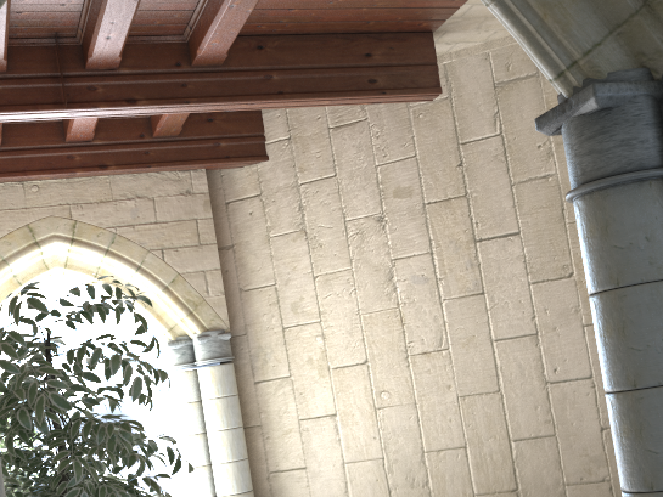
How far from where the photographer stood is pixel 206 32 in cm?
594

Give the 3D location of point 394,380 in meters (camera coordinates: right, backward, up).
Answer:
(0.44, -7.46, -0.92)

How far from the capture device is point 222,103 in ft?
21.1

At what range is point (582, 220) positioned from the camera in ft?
8.09

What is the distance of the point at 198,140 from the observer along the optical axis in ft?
25.8

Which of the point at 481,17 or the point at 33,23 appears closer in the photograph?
the point at 33,23

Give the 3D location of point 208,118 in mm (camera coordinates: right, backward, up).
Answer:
(-866, -7923, 919)

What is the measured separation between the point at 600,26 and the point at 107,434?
1701mm

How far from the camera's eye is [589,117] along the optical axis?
243 cm

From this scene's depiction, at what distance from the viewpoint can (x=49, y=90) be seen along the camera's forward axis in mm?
6124

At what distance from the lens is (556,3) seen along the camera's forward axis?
2402mm

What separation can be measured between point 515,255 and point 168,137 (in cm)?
258

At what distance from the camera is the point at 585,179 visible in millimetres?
2441

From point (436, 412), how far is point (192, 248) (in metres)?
2.11

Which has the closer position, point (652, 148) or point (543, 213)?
point (652, 148)

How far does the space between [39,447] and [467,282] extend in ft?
14.2

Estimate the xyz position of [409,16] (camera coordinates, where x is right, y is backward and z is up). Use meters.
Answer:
(0.47, -6.58, 1.38)

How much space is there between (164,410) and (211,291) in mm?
2024

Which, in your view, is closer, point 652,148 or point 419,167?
point 652,148

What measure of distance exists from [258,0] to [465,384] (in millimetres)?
3006

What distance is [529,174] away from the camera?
23.3ft

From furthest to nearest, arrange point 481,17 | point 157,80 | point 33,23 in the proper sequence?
point 481,17 > point 157,80 > point 33,23

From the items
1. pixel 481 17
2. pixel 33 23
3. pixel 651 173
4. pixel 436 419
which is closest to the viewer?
pixel 651 173
